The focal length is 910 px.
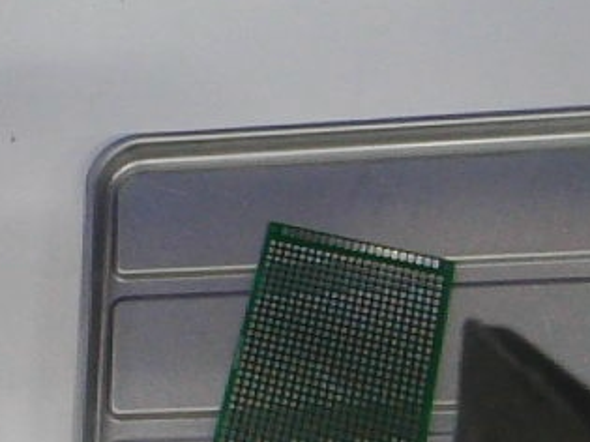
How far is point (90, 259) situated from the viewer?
293mm

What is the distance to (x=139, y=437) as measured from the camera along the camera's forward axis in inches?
10.74

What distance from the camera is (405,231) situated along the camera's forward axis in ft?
0.969

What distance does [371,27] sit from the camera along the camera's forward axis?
0.326 meters

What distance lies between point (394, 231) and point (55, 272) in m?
0.110

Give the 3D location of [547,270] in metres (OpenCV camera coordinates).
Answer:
(0.076, 0.015, 0.289)

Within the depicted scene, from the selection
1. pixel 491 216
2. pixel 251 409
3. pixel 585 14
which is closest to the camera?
pixel 251 409

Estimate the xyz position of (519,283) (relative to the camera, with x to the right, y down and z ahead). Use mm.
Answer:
(68, 19, 288)

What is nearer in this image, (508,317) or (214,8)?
(508,317)

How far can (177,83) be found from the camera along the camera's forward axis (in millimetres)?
321

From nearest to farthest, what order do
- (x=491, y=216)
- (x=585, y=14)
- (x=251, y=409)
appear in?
(x=251, y=409) → (x=491, y=216) → (x=585, y=14)

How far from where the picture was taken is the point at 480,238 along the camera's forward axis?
29.3 cm

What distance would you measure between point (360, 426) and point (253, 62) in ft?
0.427

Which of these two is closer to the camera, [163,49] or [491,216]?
[491,216]

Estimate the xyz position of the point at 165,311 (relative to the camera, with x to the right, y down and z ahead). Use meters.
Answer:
(-0.041, 0.028, 0.287)

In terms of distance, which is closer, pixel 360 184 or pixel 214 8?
pixel 360 184

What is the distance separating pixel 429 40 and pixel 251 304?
11.4 centimetres

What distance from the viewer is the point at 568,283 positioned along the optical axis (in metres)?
0.287

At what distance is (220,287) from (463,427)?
0.583 feet

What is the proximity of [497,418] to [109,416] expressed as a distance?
0.190 meters

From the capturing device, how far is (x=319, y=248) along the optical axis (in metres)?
0.293

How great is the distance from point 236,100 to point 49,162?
0.069 m

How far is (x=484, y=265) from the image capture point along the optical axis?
291 mm
